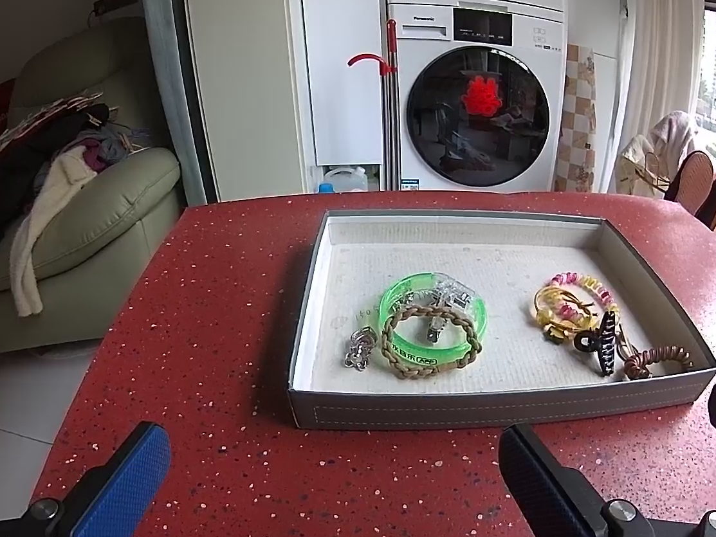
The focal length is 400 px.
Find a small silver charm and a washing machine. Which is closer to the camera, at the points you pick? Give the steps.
Small silver charm: pixel (363, 339), depth ~ 26.1 cm
Washing machine: pixel (481, 70), depth ~ 102.0 cm
Compare the depths: 26.1 < 102.0
Answer: small silver charm
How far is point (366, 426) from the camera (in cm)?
21.5
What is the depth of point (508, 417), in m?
0.20
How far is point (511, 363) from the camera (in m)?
0.24
